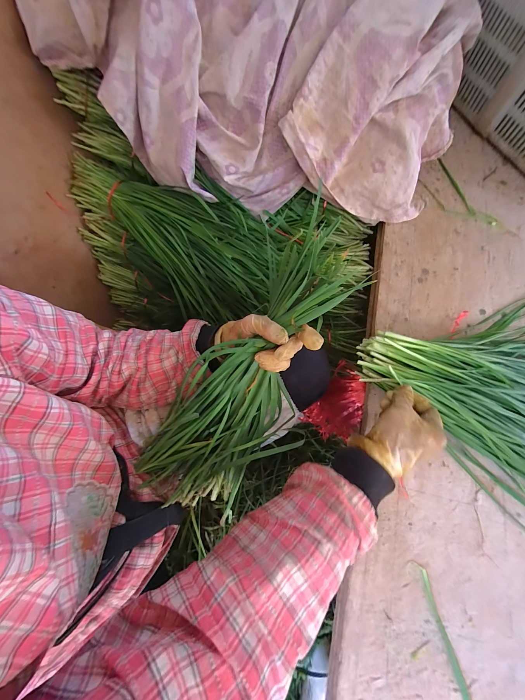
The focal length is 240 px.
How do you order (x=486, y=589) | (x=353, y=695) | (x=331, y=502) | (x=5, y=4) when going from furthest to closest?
(x=5, y=4) → (x=486, y=589) → (x=353, y=695) → (x=331, y=502)

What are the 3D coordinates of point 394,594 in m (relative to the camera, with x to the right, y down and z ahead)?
(0.166, 0.309, 0.300)

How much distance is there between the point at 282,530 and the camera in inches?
9.08

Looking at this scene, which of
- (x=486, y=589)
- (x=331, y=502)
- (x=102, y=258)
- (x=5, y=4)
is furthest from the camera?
(x=102, y=258)

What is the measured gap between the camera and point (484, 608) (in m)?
0.298

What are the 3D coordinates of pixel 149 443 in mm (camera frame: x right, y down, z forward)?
(-164, 135, 343)

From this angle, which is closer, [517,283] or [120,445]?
[120,445]

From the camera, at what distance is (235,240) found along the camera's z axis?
48.1 cm

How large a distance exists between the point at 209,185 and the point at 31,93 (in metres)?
0.307

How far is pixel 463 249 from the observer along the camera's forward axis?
0.461 meters

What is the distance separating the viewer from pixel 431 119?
1.293ft

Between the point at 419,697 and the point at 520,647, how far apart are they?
0.138m

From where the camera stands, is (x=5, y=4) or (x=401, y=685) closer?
(x=401, y=685)

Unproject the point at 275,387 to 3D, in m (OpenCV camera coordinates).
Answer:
(0.018, 0.050, 0.318)

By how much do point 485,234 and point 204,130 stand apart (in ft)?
1.852

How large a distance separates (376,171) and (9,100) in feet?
1.938

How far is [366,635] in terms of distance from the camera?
28.7 cm

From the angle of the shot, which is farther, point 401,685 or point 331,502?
point 401,685

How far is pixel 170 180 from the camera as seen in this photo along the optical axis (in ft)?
1.494

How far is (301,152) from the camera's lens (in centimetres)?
38.9

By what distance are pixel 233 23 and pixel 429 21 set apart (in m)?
0.287

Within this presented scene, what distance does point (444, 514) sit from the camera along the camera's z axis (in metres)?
0.326

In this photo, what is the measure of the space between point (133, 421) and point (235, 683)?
287 mm
